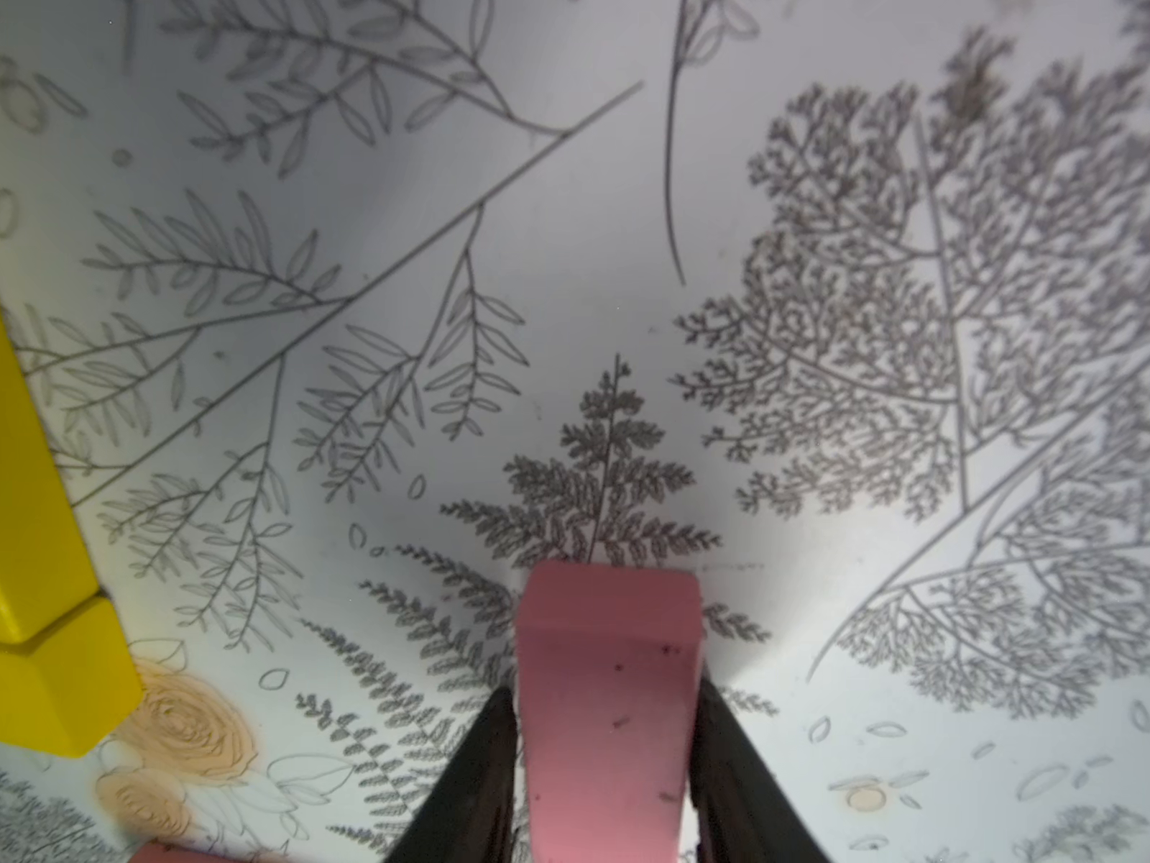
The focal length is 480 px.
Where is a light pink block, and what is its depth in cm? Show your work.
Position in the image: (609, 627)
Edge pixels: (520, 711), (694, 711)
Size in pixels = 694 - 520 = 174 px
True size ≈ 3.0 cm
Distance from the camera = focal length * true size / size in pixels = 480 * 3.0 / 174 = 8.3 cm
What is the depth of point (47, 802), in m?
0.141
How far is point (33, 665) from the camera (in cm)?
9.2
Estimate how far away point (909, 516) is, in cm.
7.7
